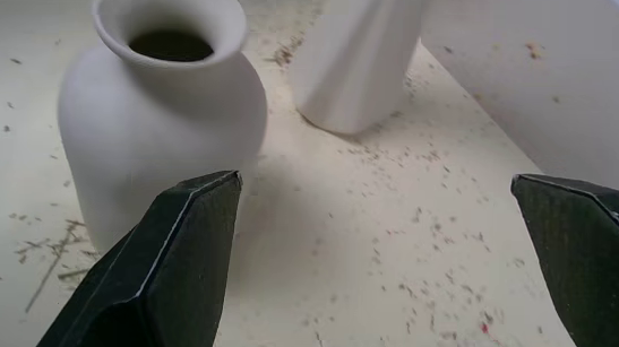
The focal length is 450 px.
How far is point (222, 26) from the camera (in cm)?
15.3
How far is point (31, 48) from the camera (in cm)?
27.3
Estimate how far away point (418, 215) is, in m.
0.300
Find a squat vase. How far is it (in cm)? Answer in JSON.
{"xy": [162, 113], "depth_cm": 13.9}
